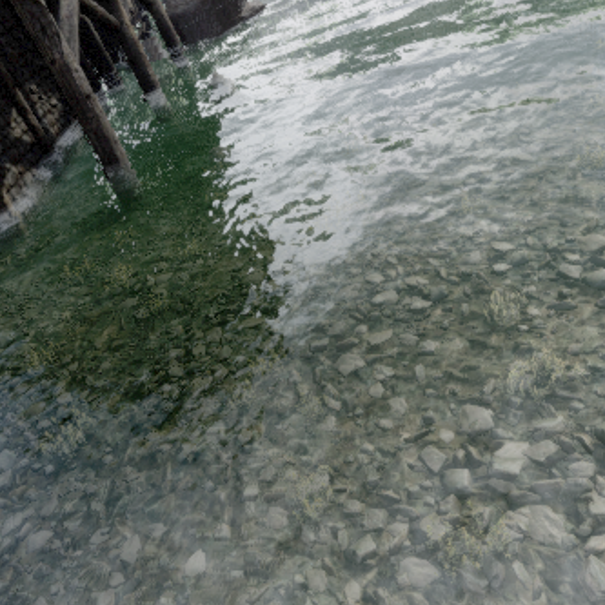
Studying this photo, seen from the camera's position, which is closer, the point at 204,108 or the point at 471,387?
the point at 471,387

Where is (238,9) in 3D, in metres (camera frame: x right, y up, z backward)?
(-2.48, 11.11, -21.76)

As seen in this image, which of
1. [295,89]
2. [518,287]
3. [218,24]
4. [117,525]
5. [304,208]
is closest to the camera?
[117,525]

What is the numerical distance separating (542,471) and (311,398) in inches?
66.8

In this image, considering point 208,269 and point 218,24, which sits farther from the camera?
point 218,24

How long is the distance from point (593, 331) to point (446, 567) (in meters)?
2.20

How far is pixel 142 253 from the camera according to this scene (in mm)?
7948

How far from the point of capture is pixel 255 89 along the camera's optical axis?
44.2 ft

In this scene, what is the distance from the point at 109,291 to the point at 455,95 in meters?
6.12

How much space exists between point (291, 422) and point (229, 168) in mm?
6176

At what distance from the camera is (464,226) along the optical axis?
20.3 ft

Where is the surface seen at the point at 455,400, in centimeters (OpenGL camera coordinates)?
(109, -71, -436)

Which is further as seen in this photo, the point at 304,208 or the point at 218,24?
the point at 218,24

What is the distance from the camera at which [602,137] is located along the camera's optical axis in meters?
6.89

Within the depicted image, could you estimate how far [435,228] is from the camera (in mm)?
6376

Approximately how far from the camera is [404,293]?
5.56 meters

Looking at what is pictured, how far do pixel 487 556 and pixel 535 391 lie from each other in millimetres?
1277

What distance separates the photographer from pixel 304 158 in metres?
9.05

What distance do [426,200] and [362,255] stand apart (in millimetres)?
1198

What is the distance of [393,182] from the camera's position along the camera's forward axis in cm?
749

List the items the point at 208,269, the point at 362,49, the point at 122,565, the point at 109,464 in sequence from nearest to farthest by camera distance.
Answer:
1. the point at 122,565
2. the point at 109,464
3. the point at 208,269
4. the point at 362,49

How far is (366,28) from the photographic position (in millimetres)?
14078

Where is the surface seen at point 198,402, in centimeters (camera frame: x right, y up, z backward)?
(-94, -88, -511)
